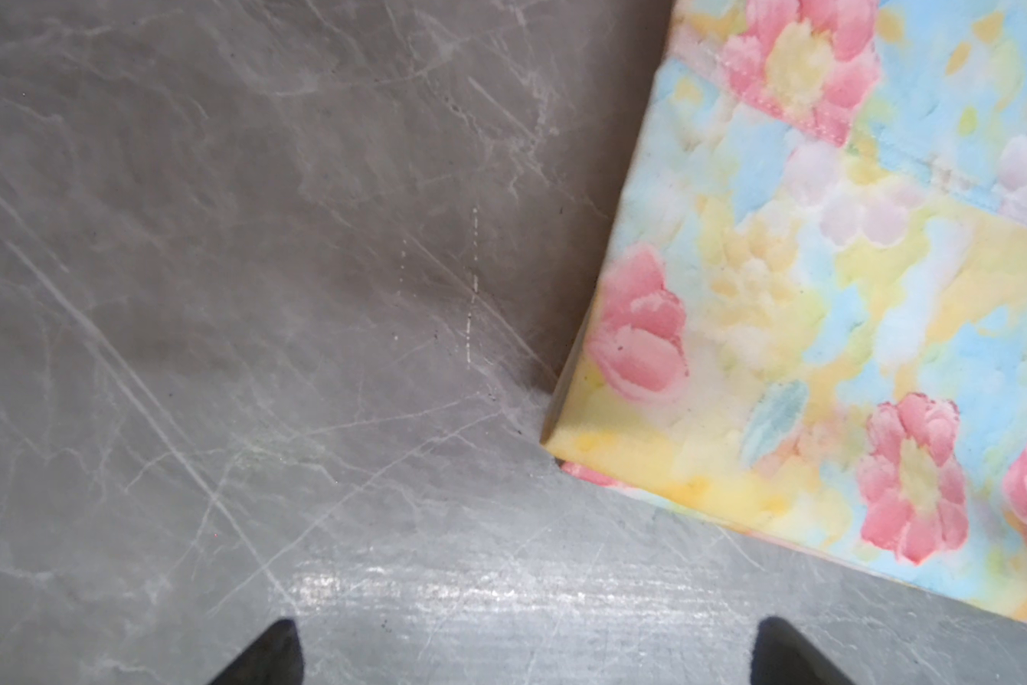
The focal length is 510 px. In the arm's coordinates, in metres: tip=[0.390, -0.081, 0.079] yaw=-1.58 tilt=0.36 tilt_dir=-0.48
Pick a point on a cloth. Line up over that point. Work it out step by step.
Cloth: at (930, 349)
Going straight down, the gripper lands at: (499, 501)
Error right in the image ≈ 0.128 m
Error up in the image ≈ 0.043 m
Image right, in the arm's axes = (cos(yaw), sin(yaw)) = (cos(-1.58), sin(-1.58)) = (-0.009, -1.000)
Image up, in the arm's axes = (-sin(yaw), cos(yaw)) = (1.000, -0.009)
Move = error right × image right + error up × image up = 0.128 × (-0.009, -1.000) + 0.043 × (1.000, -0.009) = (0.042, -0.128) m
Goal = tip + move = (0.390, -0.081) + (0.042, -0.128) = (0.432, -0.209) m
Length of the move = √(0.042² + (-0.128)²) = 0.135 m
Lined up to begin with (within 0.02 m)? 0.135 ≥ 0.02, so no
